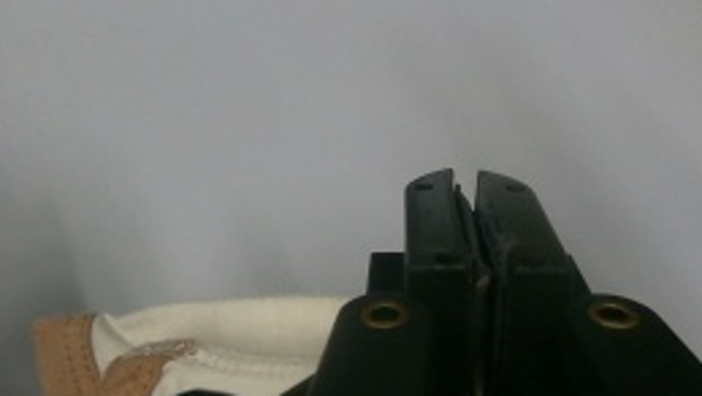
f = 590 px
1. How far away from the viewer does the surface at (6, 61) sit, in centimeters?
27.3 centimeters
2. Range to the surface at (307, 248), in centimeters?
21.5 centimeters
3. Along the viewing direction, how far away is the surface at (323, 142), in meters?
0.235 meters
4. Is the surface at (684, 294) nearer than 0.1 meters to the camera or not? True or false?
False
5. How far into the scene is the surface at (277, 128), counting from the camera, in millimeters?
240 millimeters
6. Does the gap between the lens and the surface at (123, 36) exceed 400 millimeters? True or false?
False
